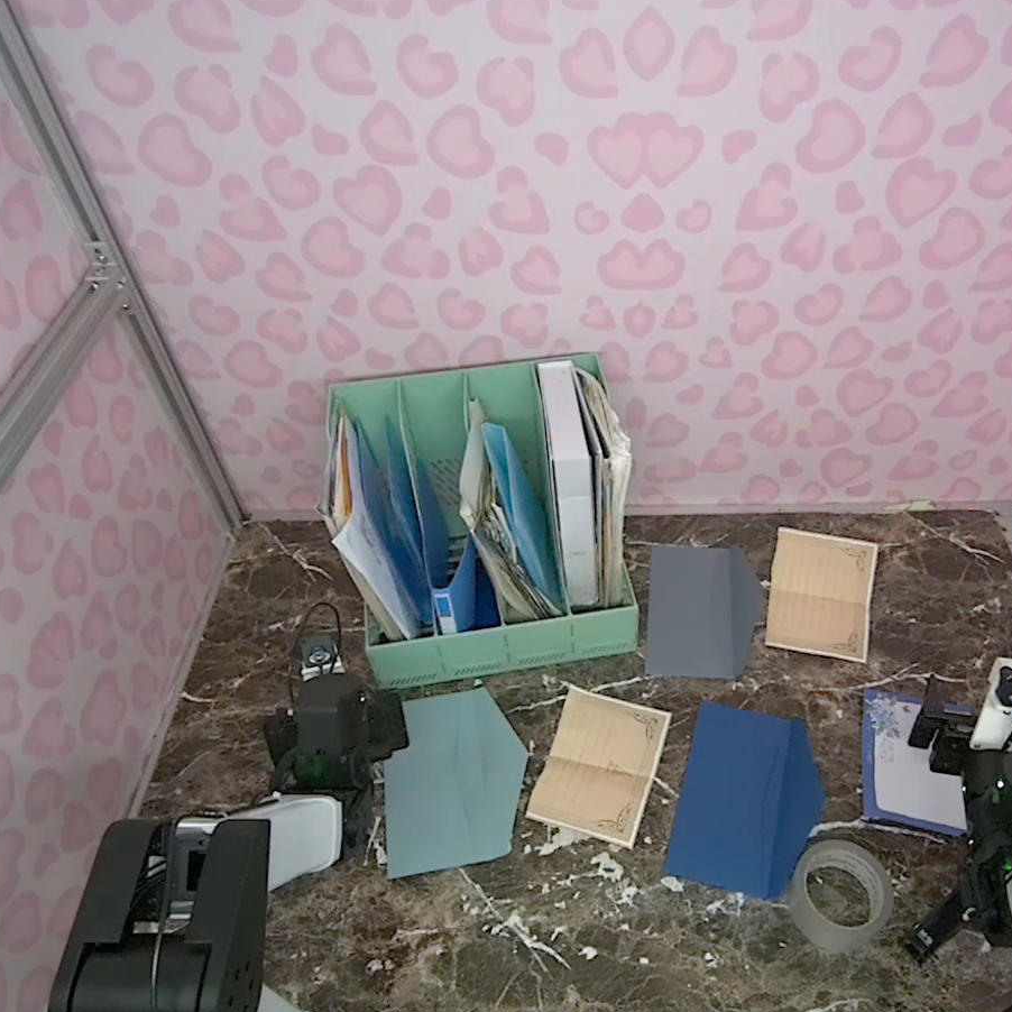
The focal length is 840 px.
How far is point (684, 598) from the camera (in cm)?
113.5
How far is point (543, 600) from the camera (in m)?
1.013
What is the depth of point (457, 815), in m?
0.940
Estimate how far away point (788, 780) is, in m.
0.966
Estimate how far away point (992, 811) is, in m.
0.735
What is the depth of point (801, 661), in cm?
107.3
